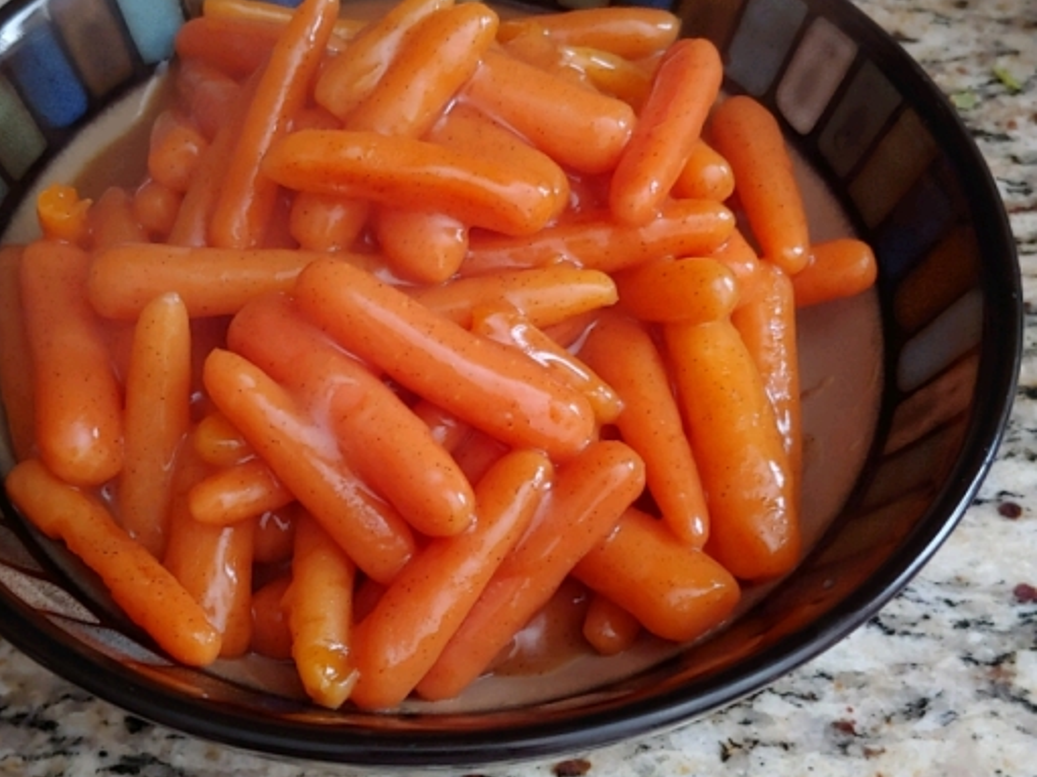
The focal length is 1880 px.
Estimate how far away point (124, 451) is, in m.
0.336
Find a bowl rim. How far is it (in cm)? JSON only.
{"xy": [410, 729], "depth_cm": 29.3}
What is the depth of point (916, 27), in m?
0.465
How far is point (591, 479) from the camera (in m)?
0.322
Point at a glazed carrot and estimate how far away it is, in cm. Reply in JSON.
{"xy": [445, 360], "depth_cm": 32.3}
